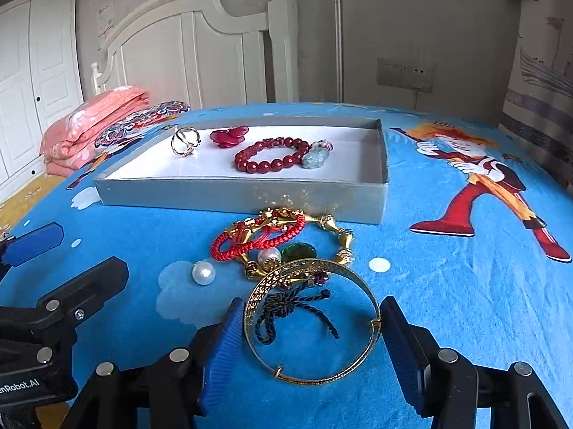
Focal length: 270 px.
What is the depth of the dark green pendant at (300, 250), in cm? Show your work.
True size ≈ 2.0 cm
Endpoints: (281, 254), (314, 248)
Size in the image = √((314 - 281)² + (254 - 248)²) = 34 px
Distance from the camera = focal length × true size / size in the image = 270 × 2.0 / 34 = 15.9 cm
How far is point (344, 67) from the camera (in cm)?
71.2
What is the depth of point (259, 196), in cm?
18.3
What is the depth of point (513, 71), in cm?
37.9
